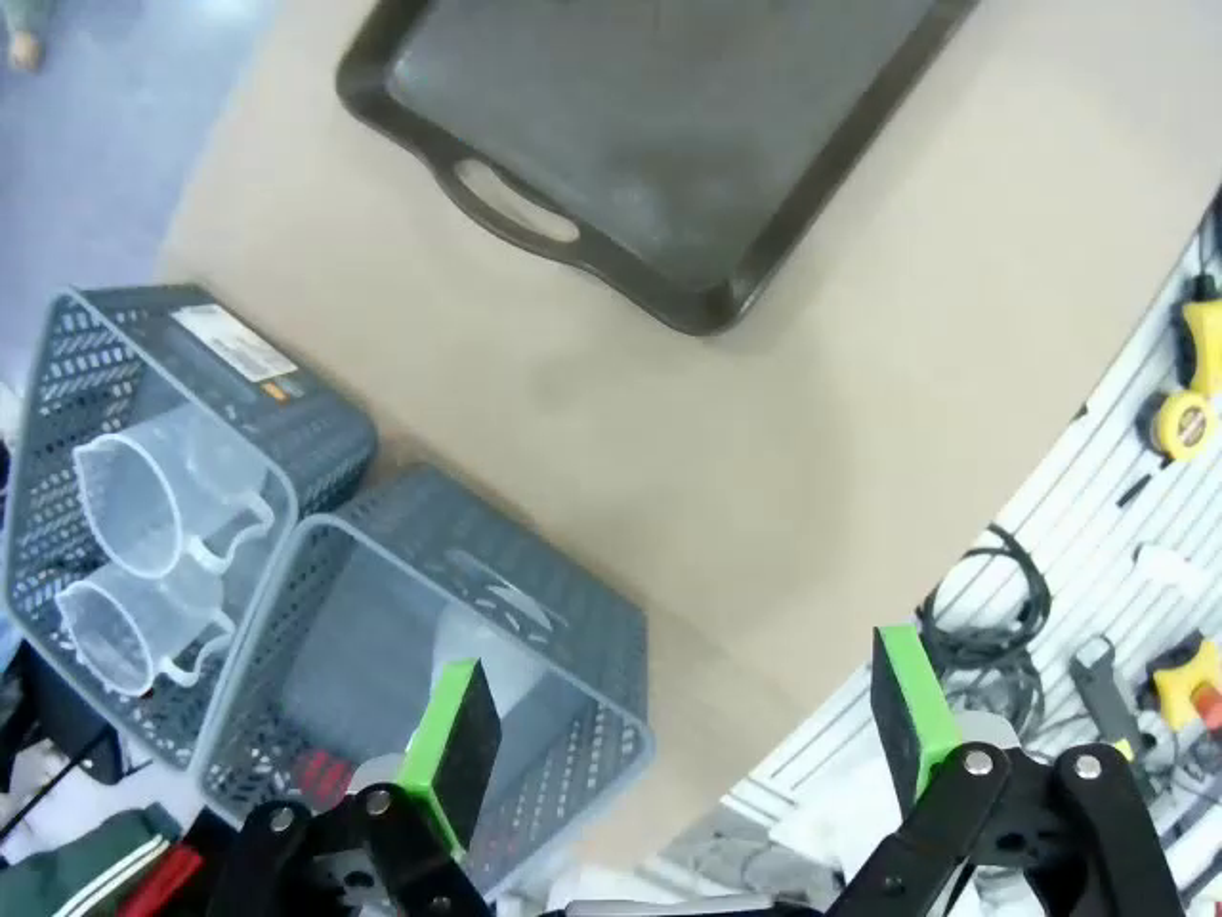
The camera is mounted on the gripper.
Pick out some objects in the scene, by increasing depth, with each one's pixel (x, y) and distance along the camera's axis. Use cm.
1. clear plastic measuring cup: [167, 488], 34.4 cm
2. dark brown serving tray: [674, 153], 36.8 cm
3. gray plastic basket: [119, 358], 40.8 cm
4. clear plastic measuring cup: [126, 629], 45.2 cm
5. yellow tape measure: [1182, 423], 46.7 cm
6. gray plastic basket: [331, 679], 51.4 cm
7. black cable: [1007, 682], 58.3 cm

